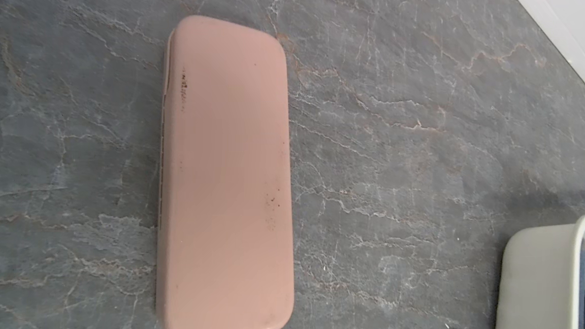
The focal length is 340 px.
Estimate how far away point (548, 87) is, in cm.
46.6
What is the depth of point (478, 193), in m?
0.343
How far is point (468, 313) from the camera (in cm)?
30.6
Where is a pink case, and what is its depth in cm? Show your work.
Pixel: (227, 179)
Edges: (160, 181), (290, 181)
Span in pixels = 290 - 160 = 130 px
Actual span ~ 7.0 cm
Depth = focal length * actual span / span in pixels = 340 * 7.0 / 130 = 18.3 cm
